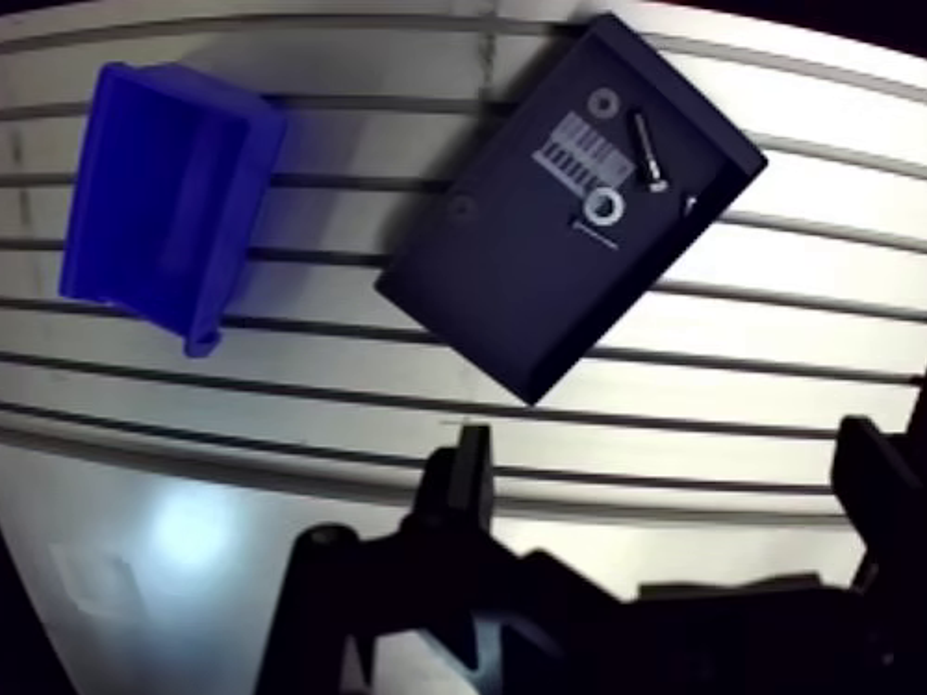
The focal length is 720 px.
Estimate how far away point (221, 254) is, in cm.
37.8
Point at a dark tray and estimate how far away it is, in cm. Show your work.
Location: (518, 297)
Edges: (488, 145), (646, 288)
Apparent size = √((646 - 488)² + (288 - 145)²) = 213 px
Actual size ≈ 12.6 cm
Depth = focal length · actual size / apparent size = 720 · 12.6 / 213 = 42.6 cm
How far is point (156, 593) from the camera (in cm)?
56.1
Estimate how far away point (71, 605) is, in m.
0.58
